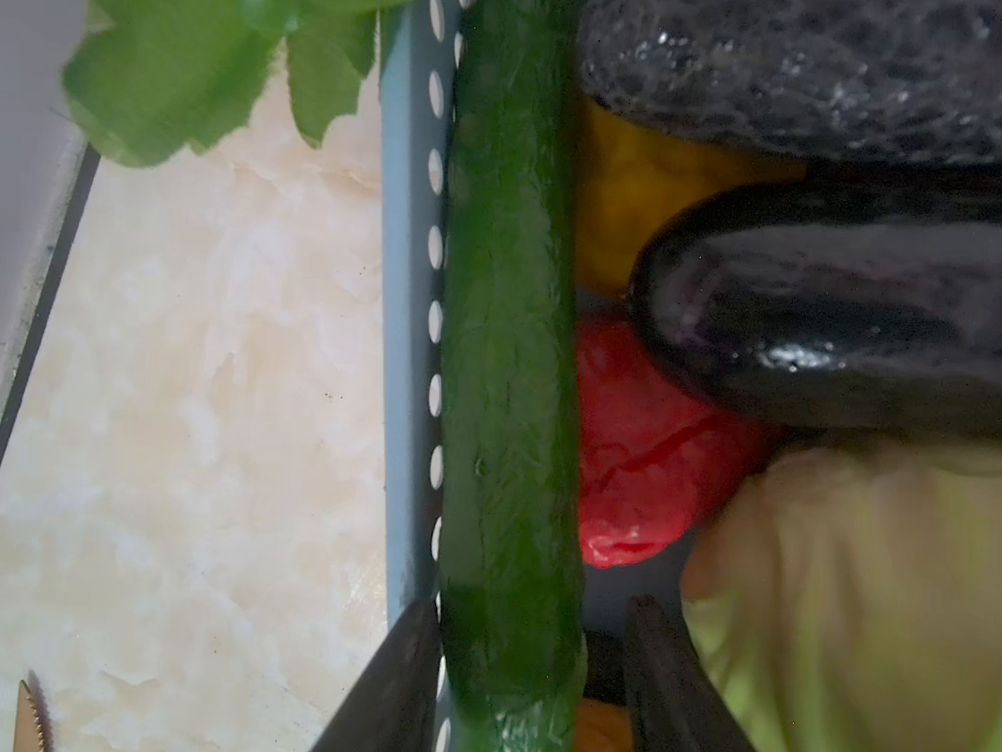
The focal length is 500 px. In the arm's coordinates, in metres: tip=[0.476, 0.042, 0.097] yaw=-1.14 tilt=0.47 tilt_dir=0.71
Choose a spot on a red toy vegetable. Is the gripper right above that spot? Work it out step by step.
Red toy vegetable: pixel (639, 447)
Going straight down, the gripper lands at: (520, 635)
Error right in the picture ≈ 0.024 m
Error up in the picture ≈ 0.029 m
Picture right, in the arm's axes = (cos(yaw), sin(yaw)) = (cos(-1.14), sin(-1.14)) = (0.418, -0.909)
Picture up, in the arm's axes = (-sin(yaw), cos(yaw)) = (0.909, 0.418)
Move = error right * picture right + error up * picture up = 0.024 * (0.418, -0.909) + 0.029 * (0.909, 0.418) = (0.036, -0.010) m
Goal = tip + move = (0.476, 0.042) + (0.036, -0.010) = (0.512, 0.032) m
Distance to move = sqrt(0.036^2 + (-0.010)^2) = 0.037 m
Lined up (within 0.02 m)? 0.037 >= 0.02, so no
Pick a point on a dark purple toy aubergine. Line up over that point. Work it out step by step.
Dark purple toy aubergine: pixel (923, 325)
Going straight down, the gripper lands at: (520, 635)
Error right in the picture ≈ 0.064 m
Error up in the picture ≈ 0.054 m
Picture right, in the arm's axes = (cos(yaw), sin(yaw)) = (cos(-1.14), sin(-1.14)) = (0.418, -0.909)
Picture up, in the arm's axes = (-sin(yaw), cos(yaw)) = (0.909, 0.418)
Move = error right * picture right + error up * picture up = 0.064 * (0.418, -0.909) + 0.054 * (0.909, 0.418) = (0.076, -0.036) m
Goal = tip + move = (0.476, 0.042) + (0.076, -0.036) = (0.552, 0.006) m
Distance to move = sqrt(0.076^2 + (-0.036)^2) = 0.084 m
Lined up before moving (within 0.02 m)? 0.084 >= 0.02, so no
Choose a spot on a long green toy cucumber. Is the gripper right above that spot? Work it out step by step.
Long green toy cucumber: pixel (511, 310)
Going straight down, the gripper lands at: (520, 635)
Error right in the picture ≈ -0.001 m
Error up in the picture ≈ 0.058 m
Picture right, in the arm's axes = (cos(yaw), sin(yaw)) = (cos(-1.14), sin(-1.14)) = (0.418, -0.909)
Picture up, in the arm's axes = (-sin(yaw), cos(yaw)) = (0.909, 0.418)
Move = error right * picture right + error up * picture up = -0.001 * (0.418, -0.909) + 0.058 * (0.909, 0.418) = (0.052, 0.025) m
Goal = tip + move = (0.476, 0.042) + (0.052, 0.025) = (0.528, 0.067) m
Distance to move = sqrt(0.052^2 + 0.025^2) = 0.058 m
Lined up (within 0.02 m)? 0.058 >= 0.02, so no
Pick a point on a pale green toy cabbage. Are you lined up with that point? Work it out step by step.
Pale green toy cabbage: pixel (923, 618)
Going straight down, the gripper lands at: (520, 635)
Error right in the picture ≈ 0.064 m
Error up in the picture ≈ 0.011 m
Picture right, in the arm's axes = (cos(yaw), sin(yaw)) = (cos(-1.14), sin(-1.14)) = (0.418, -0.909)
Picture up, in the arm's axes = (-sin(yaw), cos(yaw)) = (0.909, 0.418)
Move = error right * picture right + error up * picture up = 0.064 * (0.418, -0.909) + 0.011 * (0.909, 0.418) = (0.037, -0.054) m
Goal = tip + move = (0.476, 0.042) + (0.037, -0.054) = (0.513, -0.012) m
Distance to move = sqrt(0.037^2 + (-0.054)^2) = 0.065 m
Lined up (within 0.02 m)? 0.065 >= 0.02, so no
